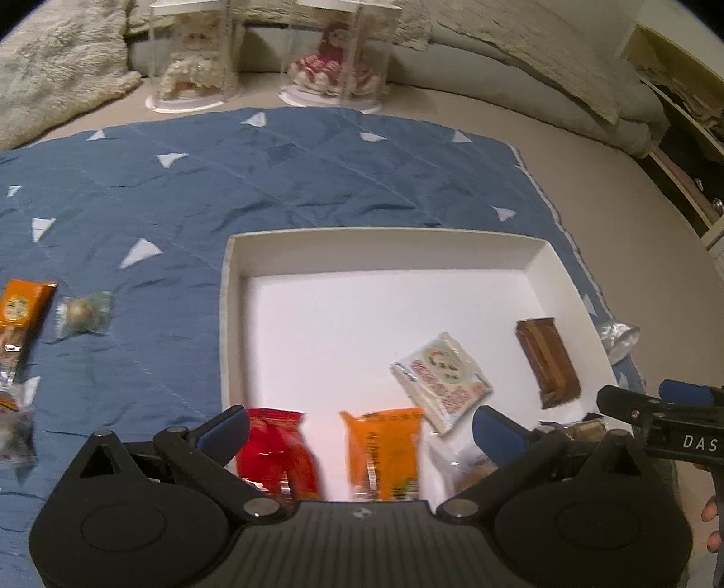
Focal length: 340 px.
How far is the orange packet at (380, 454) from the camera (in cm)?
23.1
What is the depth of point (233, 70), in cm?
46.0
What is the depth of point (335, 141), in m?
0.41
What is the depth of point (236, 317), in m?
0.24
